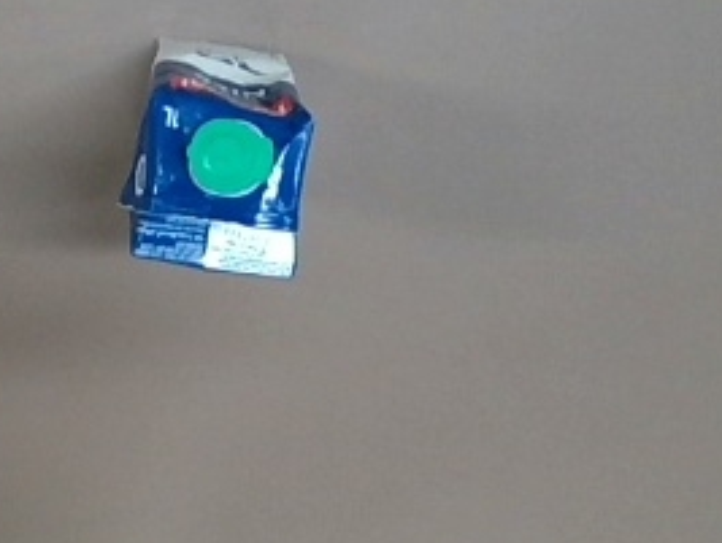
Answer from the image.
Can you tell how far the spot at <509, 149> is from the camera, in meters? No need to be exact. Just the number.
0.66
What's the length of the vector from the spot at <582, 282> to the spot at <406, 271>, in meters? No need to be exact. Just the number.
0.11
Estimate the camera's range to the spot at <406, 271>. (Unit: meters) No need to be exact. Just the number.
0.67
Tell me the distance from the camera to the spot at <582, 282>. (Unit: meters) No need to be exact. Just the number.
0.70
